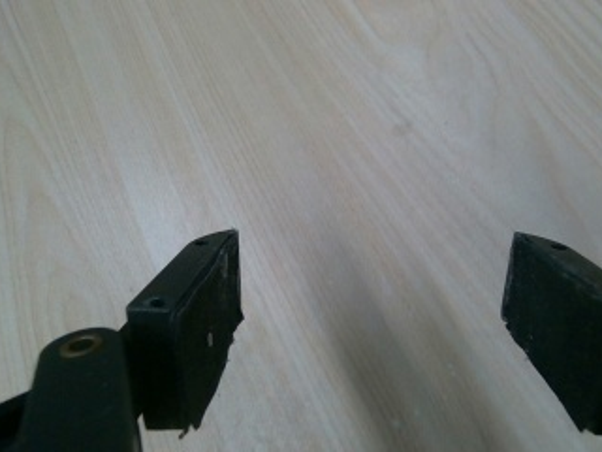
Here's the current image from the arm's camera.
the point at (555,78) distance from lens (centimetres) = 14.8
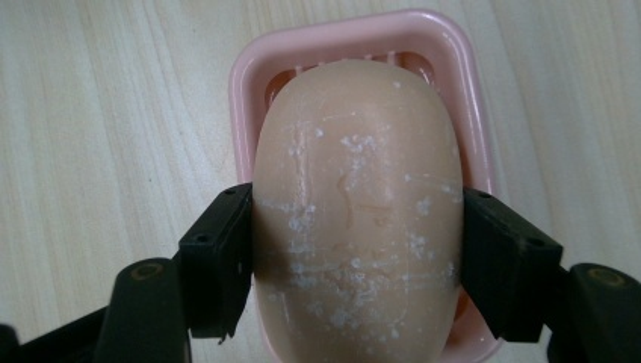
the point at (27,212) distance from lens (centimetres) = 15.2
